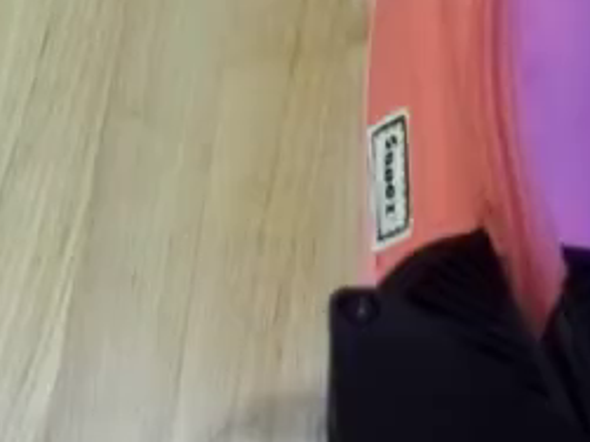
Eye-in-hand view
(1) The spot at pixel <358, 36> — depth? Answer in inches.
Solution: around 11.9 in
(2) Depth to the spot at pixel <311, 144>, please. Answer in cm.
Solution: around 29.6 cm
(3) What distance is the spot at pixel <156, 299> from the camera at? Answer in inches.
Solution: around 11.7 in
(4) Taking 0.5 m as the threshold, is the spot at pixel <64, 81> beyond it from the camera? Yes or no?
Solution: no
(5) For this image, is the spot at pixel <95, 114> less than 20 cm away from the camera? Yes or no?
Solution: no
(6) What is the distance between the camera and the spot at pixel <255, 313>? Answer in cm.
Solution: around 28.5 cm
